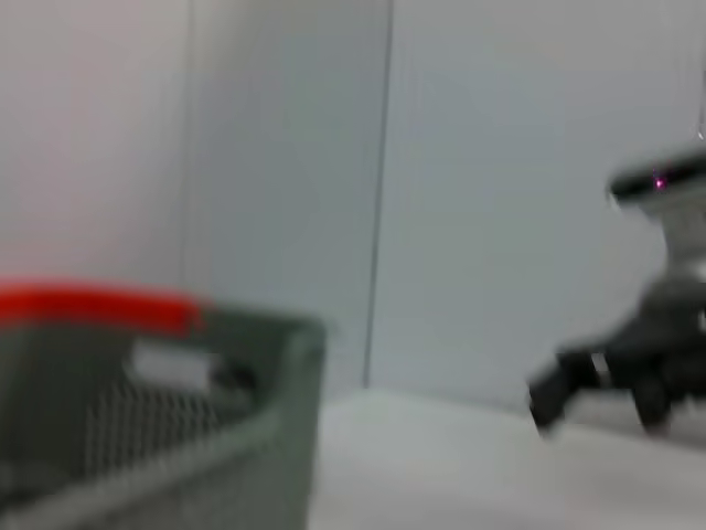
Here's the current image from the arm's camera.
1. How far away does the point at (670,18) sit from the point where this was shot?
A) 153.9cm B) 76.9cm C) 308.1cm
B
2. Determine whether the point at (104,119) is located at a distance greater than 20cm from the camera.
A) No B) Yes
B
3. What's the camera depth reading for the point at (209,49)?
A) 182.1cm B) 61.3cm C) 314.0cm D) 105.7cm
B
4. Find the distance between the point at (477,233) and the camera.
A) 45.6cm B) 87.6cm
B
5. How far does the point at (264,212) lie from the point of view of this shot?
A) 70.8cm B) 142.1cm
A
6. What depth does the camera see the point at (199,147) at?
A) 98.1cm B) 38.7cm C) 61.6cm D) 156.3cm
C
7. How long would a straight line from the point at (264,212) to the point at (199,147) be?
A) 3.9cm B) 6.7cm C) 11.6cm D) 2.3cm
C
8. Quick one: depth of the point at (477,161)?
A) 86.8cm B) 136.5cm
A
